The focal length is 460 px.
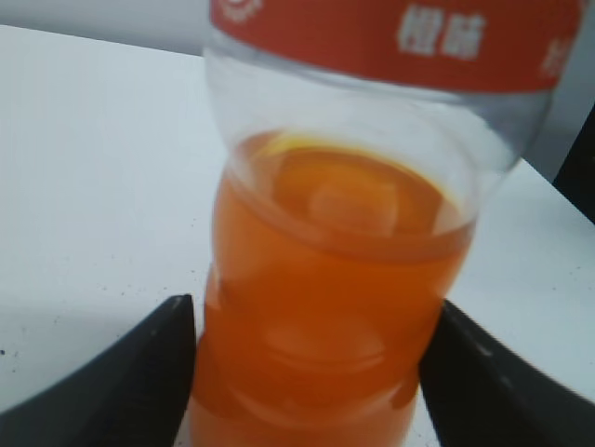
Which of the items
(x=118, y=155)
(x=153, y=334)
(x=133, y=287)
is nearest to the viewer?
(x=153, y=334)

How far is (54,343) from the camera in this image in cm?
15.9

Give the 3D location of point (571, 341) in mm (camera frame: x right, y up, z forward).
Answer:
(121, -59, 203)

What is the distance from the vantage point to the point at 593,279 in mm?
246

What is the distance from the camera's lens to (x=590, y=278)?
247 millimetres

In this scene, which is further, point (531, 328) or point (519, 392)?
point (531, 328)

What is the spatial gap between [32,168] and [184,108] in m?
0.127

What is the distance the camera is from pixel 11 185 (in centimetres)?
23.0

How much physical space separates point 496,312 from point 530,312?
0.018 meters

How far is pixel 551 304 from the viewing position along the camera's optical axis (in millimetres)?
223

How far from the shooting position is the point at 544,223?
0.965 feet

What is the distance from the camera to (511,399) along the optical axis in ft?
0.246

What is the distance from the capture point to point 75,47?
1.399ft

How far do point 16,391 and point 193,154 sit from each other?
0.170 m

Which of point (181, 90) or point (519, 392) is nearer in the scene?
point (519, 392)

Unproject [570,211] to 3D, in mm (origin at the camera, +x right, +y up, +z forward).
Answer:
(186, -2, 315)

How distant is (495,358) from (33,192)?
222mm
